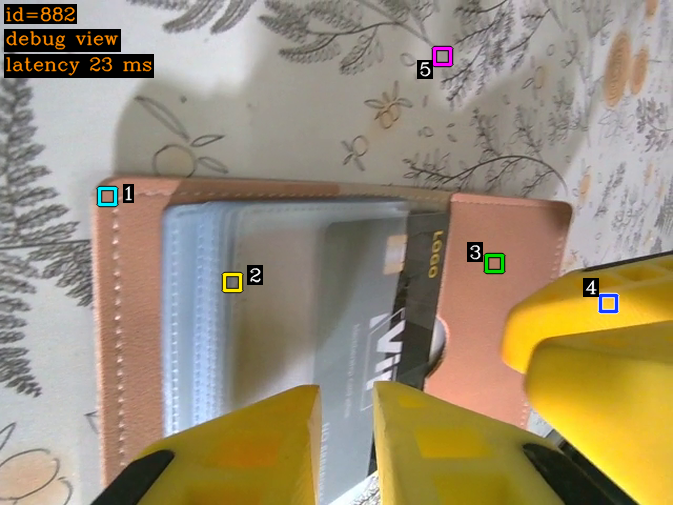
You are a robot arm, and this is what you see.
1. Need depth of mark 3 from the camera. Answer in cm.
Roughly 15.4 cm.
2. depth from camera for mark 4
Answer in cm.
Its depth is about 10.5 cm.
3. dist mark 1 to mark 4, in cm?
Around 11.9 cm.
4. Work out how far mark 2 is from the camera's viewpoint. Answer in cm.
It's 8.2 cm away.
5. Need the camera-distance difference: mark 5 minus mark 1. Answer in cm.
Close to 5.6 cm.
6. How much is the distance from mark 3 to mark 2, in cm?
Straight line: 10.7 cm.
